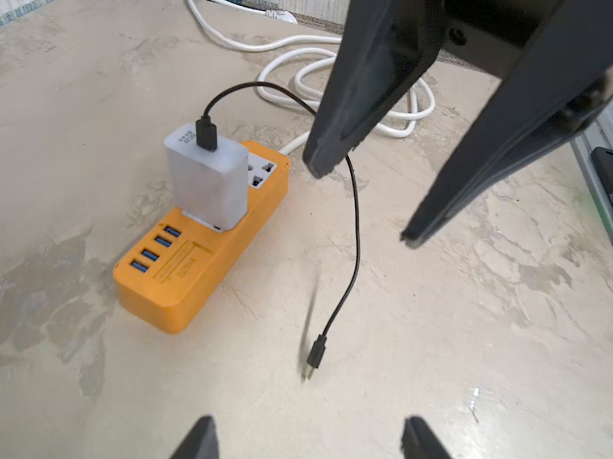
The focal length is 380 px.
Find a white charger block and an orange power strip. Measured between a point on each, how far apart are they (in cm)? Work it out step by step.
White charger block: at (206, 172), depth ≈ 23.4 cm
Orange power strip: at (172, 269), depth ≈ 23.6 cm
Offset in the image plane ≈ 6.0 cm
Depth offset = 23.6 − 23.4 = 0.2 cm
Total distance = √(offset in the image plane² + depth offset²) = √(6.0² + 0.2²) = 6.0 cm
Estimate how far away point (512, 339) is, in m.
0.279
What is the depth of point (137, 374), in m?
0.223
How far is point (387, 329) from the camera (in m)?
0.267
